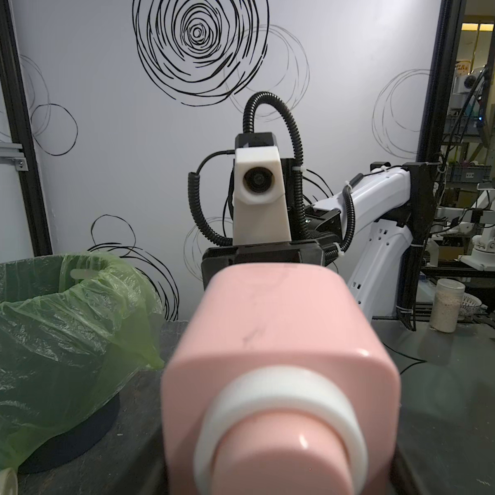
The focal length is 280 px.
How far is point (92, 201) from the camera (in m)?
0.749
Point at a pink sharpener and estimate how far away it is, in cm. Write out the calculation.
Pixel: (280, 382)
Edge pixels: (162, 379), (399, 379)
Span in pixels = 399 − 162 = 237 px
Actual span ≈ 5.5 cm
Distance from the camera = focal length × actual span / span in pixels = 280 × 5.5 / 237 = 6.5 cm
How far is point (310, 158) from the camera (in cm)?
71.6
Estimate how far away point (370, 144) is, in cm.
70.6
